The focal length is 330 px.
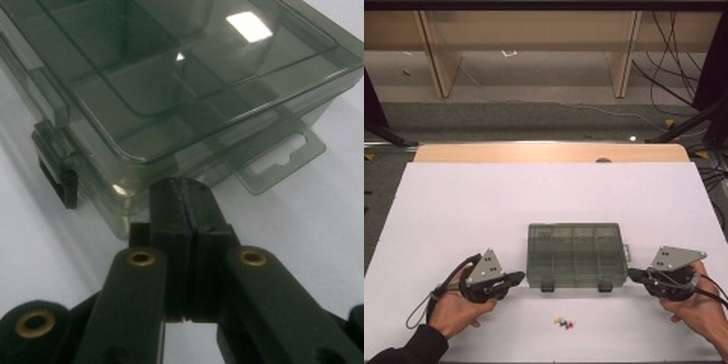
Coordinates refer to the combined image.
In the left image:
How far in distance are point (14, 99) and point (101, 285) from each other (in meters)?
0.109

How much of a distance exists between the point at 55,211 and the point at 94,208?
1.7cm

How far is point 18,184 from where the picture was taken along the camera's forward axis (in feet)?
0.465

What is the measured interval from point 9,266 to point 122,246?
0.045 m

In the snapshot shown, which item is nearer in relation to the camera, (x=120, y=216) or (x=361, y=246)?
(x=120, y=216)

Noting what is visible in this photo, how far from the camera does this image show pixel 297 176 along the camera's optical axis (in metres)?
0.171

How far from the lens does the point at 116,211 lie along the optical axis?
3.81 inches

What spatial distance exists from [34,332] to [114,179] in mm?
56

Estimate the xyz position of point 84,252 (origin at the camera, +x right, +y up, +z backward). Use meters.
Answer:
(-0.040, -0.029, -0.131)

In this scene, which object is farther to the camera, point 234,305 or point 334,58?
point 334,58

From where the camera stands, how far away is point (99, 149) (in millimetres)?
104

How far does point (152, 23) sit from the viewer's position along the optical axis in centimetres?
15.5

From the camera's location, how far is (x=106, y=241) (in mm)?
135

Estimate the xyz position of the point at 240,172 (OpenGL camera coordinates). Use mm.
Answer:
(21, 4, -122)

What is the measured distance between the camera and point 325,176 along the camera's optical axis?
0.572ft

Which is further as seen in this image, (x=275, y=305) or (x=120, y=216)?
(x=120, y=216)

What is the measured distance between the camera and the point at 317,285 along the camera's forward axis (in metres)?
0.143
